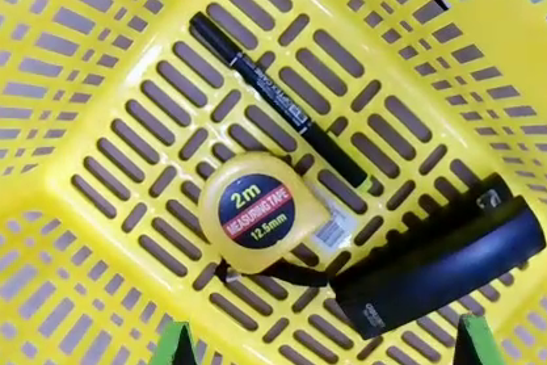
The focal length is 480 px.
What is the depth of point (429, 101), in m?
0.262
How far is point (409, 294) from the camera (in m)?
0.235
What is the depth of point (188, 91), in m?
0.251
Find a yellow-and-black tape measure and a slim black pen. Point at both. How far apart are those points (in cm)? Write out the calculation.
Yellow-and-black tape measure: pixel (260, 215), depth ≈ 24.2 cm
Slim black pen: pixel (273, 92), depth ≈ 24.5 cm
Gap in the image plane ≈ 6.4 cm
Depth gap = 24.5 − 24.2 = 0.3 cm
Distance = √(gap in the image plane² + depth gap²) = √(6.4² + 0.3²) = 6.4 cm
